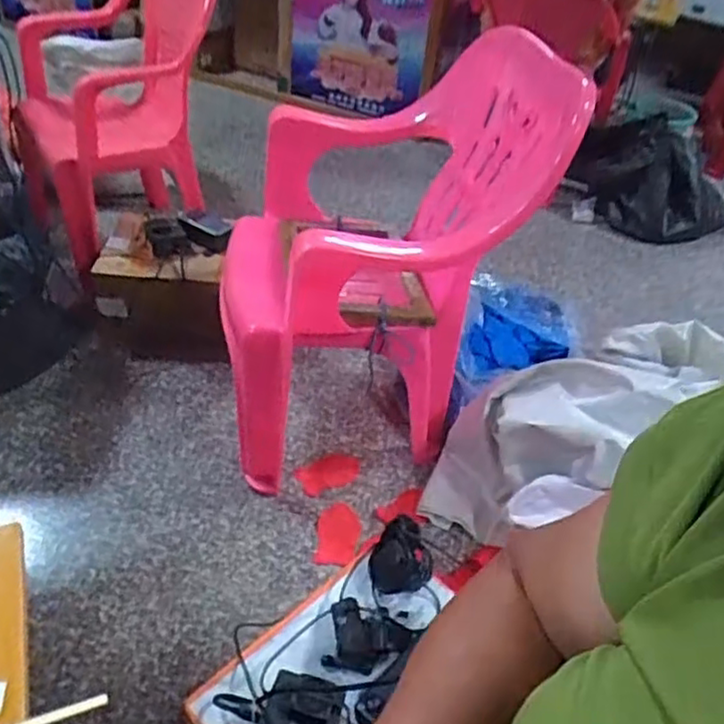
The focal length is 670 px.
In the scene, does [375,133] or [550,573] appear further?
[375,133]

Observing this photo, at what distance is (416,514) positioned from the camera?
1.158 metres

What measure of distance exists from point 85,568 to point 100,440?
0.278m

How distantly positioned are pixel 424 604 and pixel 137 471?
605 mm

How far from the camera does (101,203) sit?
198.4cm

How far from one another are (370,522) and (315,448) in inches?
7.54

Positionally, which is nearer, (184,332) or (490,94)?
(490,94)

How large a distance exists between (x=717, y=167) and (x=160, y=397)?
2.182m

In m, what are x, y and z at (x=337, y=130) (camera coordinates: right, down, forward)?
(-0.044, -0.418, 1.217)

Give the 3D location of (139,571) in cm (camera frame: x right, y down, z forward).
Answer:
(-34.4, 32.5, 104.1)

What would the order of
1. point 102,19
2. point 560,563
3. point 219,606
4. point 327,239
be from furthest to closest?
point 102,19 > point 219,606 > point 327,239 > point 560,563

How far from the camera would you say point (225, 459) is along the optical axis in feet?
4.031

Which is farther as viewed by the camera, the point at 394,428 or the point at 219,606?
the point at 394,428

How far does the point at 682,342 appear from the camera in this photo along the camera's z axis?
1235mm

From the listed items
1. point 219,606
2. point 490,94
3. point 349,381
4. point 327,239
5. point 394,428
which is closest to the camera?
point 327,239

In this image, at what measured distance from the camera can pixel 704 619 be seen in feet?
0.724

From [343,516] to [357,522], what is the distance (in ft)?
0.085

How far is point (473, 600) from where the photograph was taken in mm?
387

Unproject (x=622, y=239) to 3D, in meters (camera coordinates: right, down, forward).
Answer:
(0.802, -0.377, 2.073)

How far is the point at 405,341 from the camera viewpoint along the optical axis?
3.491ft

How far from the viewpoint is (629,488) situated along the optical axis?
0.298m

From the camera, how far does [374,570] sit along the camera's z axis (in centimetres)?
81.8

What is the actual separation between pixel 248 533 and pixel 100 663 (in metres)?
0.283
